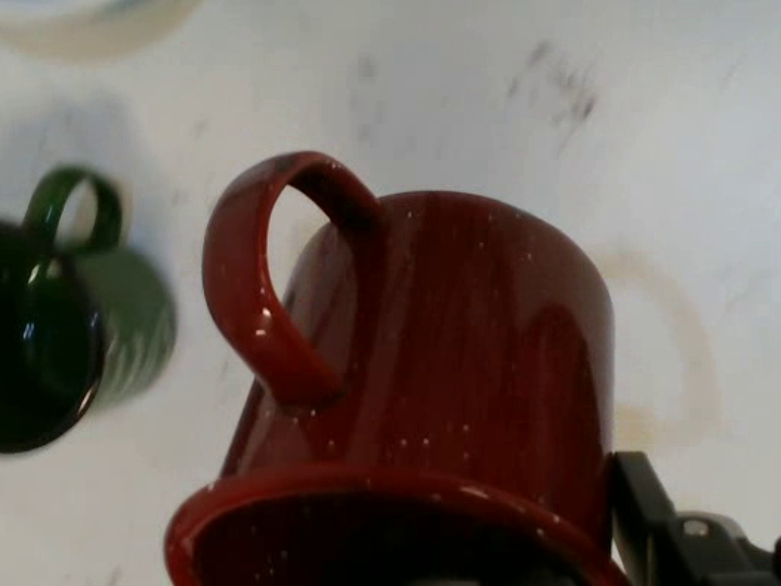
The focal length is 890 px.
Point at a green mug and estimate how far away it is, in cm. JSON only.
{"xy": [49, 335], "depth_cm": 40.7}
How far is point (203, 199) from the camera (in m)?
0.39
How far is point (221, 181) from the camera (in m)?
0.39
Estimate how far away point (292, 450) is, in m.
0.13
